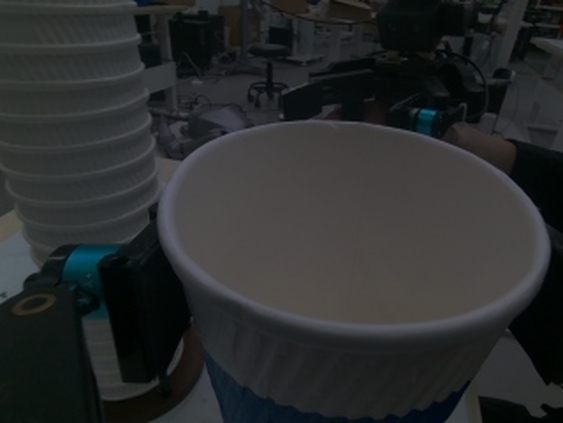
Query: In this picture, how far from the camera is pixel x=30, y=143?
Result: 182 millimeters.
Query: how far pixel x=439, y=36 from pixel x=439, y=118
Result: 89 millimeters.
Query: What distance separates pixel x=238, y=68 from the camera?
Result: 3915 millimeters.
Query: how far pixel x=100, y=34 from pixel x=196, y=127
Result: 2025 millimeters.
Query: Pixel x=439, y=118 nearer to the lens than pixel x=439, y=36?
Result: Yes.
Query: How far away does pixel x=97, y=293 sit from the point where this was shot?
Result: 73 millimeters.
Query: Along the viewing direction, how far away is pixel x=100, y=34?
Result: 174 millimeters.
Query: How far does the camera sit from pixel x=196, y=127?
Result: 2125 millimeters.
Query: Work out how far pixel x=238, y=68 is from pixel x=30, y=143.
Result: 4013 millimeters.
